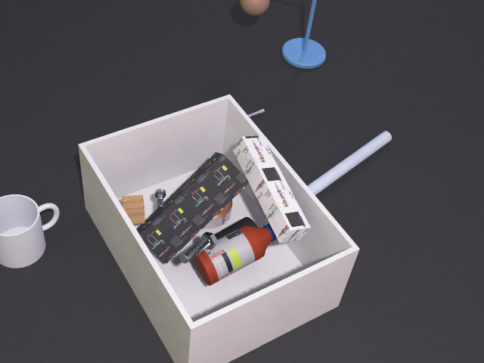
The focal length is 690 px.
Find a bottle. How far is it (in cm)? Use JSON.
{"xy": [234, 252], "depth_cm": 112.6}
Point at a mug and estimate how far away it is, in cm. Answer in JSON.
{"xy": [17, 221], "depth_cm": 124.1}
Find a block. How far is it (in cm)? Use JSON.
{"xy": [134, 208], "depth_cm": 119.0}
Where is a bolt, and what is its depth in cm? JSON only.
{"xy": [199, 248], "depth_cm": 109.5}
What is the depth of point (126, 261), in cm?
115.9
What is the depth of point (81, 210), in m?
1.297
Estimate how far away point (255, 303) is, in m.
1.020
